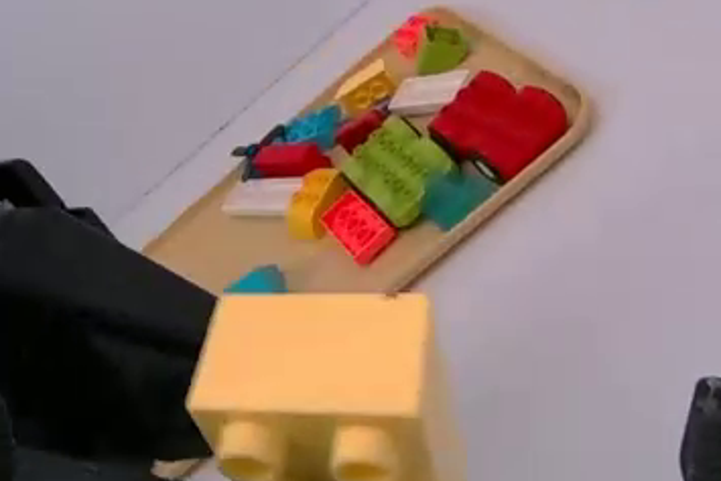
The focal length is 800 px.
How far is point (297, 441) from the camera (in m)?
0.107
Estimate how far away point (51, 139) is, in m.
0.756
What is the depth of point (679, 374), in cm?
34.1
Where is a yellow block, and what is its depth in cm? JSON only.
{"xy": [321, 187], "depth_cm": 57.8}
